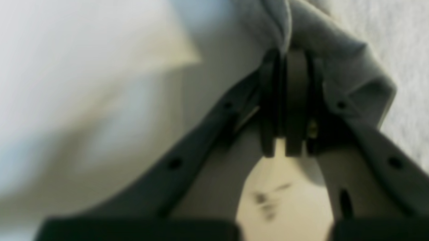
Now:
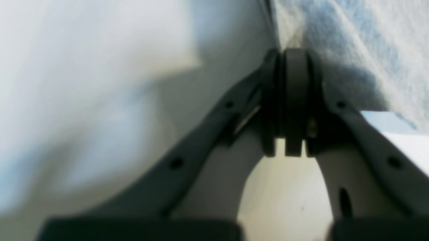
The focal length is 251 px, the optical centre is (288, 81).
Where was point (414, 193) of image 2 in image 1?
on the gripper
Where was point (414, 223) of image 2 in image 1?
on the gripper
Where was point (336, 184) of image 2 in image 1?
on the gripper
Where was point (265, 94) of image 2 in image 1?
on the gripper
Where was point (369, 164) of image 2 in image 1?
on the gripper
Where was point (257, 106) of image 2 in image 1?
on the gripper
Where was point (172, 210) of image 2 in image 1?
on the gripper
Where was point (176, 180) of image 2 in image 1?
on the gripper
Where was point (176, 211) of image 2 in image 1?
on the gripper
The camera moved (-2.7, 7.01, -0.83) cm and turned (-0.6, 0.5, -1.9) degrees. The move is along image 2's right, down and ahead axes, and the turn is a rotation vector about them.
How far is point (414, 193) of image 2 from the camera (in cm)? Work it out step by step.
In image 1: it moves with the camera, so can't triangulate
Depth ≈ 5.4 cm
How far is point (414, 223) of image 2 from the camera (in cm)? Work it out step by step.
In image 1: it moves with the camera, so can't triangulate
Depth ≈ 4.1 cm
